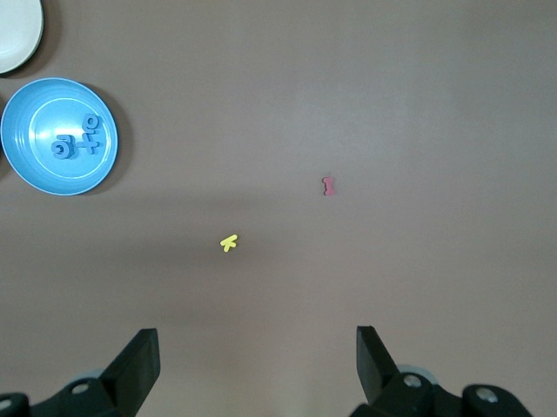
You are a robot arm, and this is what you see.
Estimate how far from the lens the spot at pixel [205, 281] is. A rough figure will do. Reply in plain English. It's about 64 centimetres away.
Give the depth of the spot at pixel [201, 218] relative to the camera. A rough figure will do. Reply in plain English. I'd say 62 centimetres.
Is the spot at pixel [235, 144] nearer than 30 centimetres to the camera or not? No
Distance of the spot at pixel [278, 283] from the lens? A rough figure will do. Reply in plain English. Looks like 64 centimetres.
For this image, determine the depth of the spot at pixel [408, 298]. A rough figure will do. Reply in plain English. Roughly 64 centimetres from the viewpoint.
